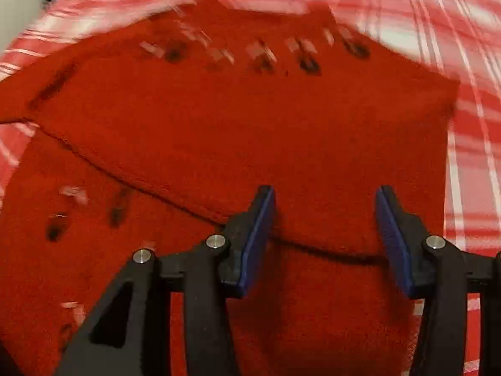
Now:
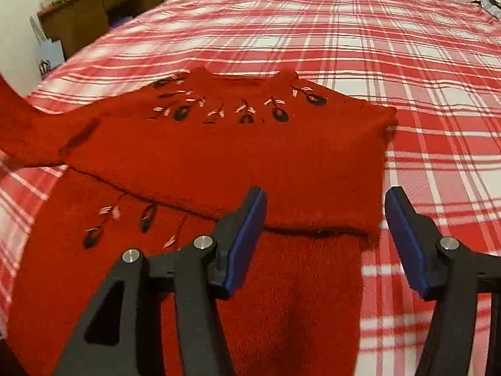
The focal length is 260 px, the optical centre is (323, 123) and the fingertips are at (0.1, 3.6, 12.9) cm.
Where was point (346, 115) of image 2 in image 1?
[396, 76]
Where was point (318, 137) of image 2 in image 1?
[360, 103]
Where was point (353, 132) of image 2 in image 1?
[405, 102]
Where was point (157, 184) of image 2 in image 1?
[140, 159]
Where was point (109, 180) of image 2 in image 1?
[81, 151]
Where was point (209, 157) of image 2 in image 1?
[209, 121]
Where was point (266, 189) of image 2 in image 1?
[288, 181]
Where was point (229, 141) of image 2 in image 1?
[240, 97]
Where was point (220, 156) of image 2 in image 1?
[224, 120]
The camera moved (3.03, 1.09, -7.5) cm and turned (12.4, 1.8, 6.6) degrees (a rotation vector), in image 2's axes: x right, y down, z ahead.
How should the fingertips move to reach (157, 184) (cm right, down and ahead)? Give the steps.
Match in image 1: (140, 159)
Lens distortion: large, but it mostly cancels out here
Corrected for the turn = (140, 159) rotated by (-12.4, -1.8, -6.6) degrees = (124, 245)
Shift in y = 245 - 184 = 61 px
Pixels from centre = 245 - 123 = 122 px
Depth = (focal length * move down - pixels from centre * move ahead) / shift = (260 * 1.09 - 122 * (-7.5)) / 61 = (283.4 - (-915)) / 61 = 1198.4 / 61 = 19.6 cm
Right of the camera ~ -15.1 cm
Down from the camera ~ 5.6 cm
Offset = (right, down, depth) - fingertips = (-15.1, 5.6, 19.6) - (0.1, 3.6, 12.9) = (-15.2, 2.0, 6.7) cm
Is that point where the fingertips would close? no
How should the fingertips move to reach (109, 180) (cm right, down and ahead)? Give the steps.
Match in image 1: (81, 151)
Lens distortion: large, but it mostly cancels out here
Corrected for the turn = (81, 151) rotated by (-12.4, -1.8, -6.6) degrees = (58, 244)
Shift in y = 244 - 180 = 64 px
Pixels from centre = 244 - 123 = 121 px
Depth = (focal length * move down - pixels from centre * move ahead) / shift = (260 * 1.09 - 121 * (-7.5)) / 64 = (283.4 - (-907.5)) / 64 = 1190.9 / 64 = 18.6 cm
Right of the camera ~ -21.2 cm
Down from the camera ~ 5.6 cm
Offset = (right, down, depth) - fingertips = (-21.2, 5.6, 18.6) - (0.1, 3.6, 12.9) = (-21.3, 2.0, 5.7) cm
Is that point where the fingertips would close? no
